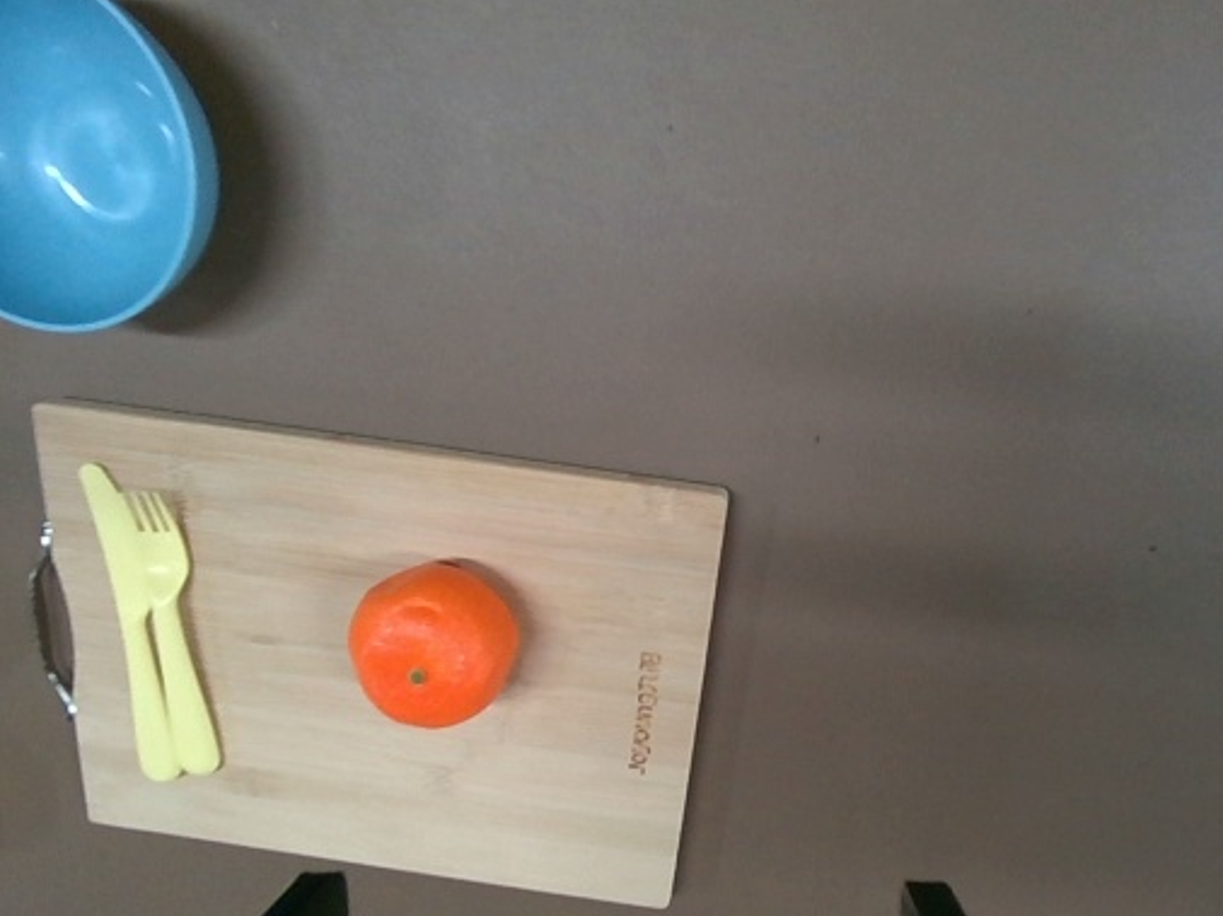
Q1. Would the board located at [603, 593] make it through a 68 centimeters-wide passage?
A1. Yes.

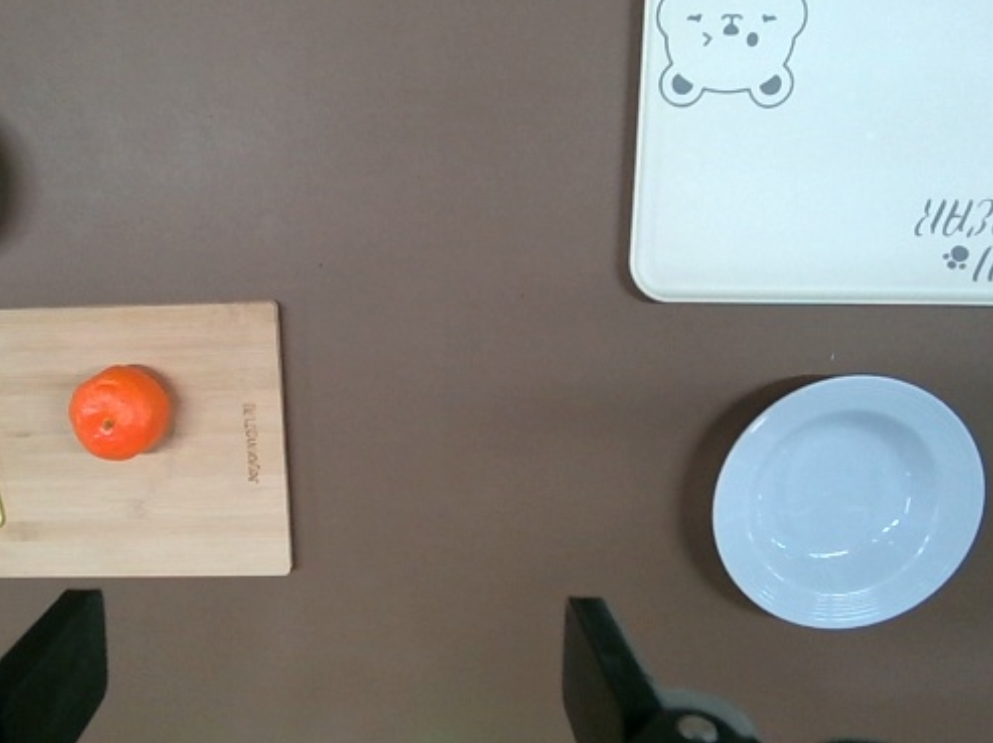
Q2. Would the plate located at [848, 502] make it through a 12 centimeters-wide passage?
A2. No.

